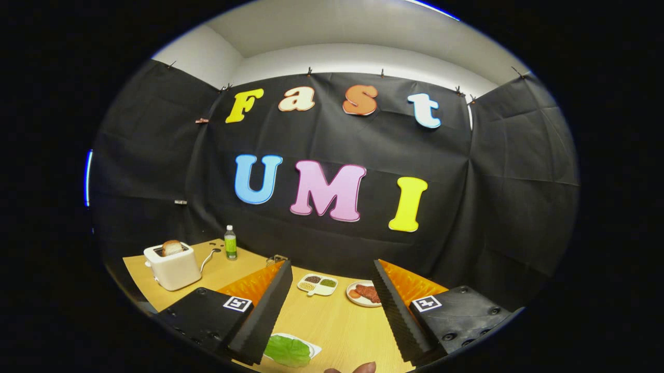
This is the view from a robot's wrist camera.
(1) How far is pixel (x=448, y=217) from where the picture was taken?
Solution: Approx. 73 centimeters.
(2) How far is pixel (x=335, y=189) from me, looking through this camera?
Solution: Approx. 81 centimeters.
(3) Distance from camera to pixel (x=272, y=221): does it exceed 40 centimeters? Return a boolean.
Solution: True
